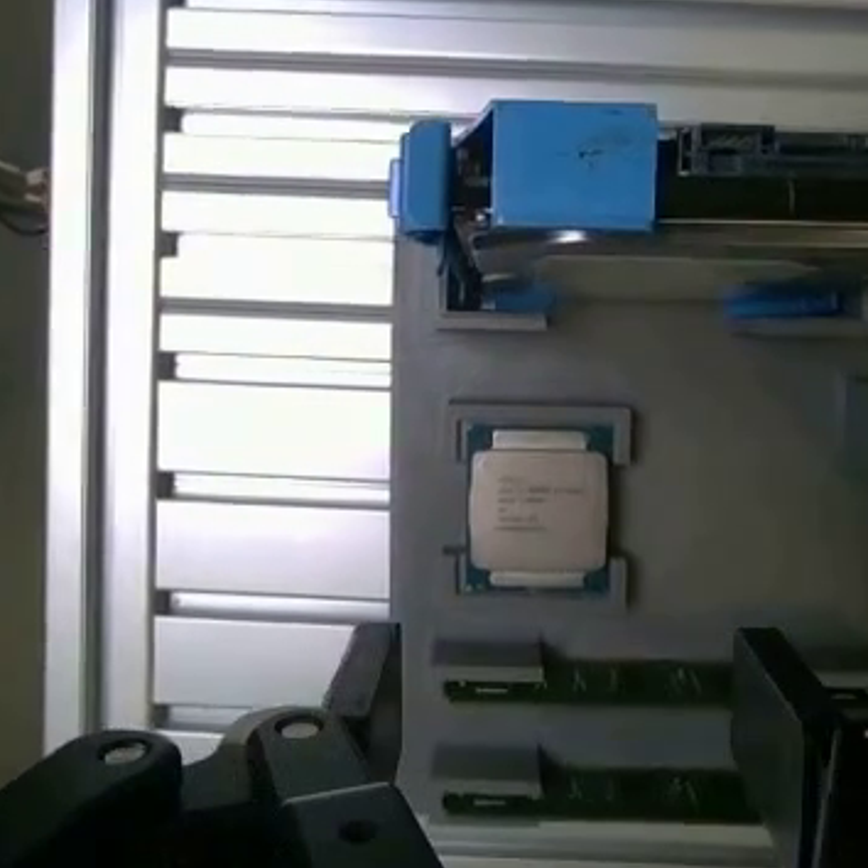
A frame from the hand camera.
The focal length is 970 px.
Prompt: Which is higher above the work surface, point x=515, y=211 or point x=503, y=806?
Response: Point x=515, y=211.

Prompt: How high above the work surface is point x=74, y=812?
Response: About 226 mm.

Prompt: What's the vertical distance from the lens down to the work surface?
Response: About 311 mm.

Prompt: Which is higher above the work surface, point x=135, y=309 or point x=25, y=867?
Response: Point x=25, y=867.

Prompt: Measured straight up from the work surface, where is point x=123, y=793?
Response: About 221 mm.

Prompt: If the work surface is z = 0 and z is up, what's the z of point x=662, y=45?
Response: About 0 mm.

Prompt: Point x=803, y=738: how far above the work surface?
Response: About 197 mm.

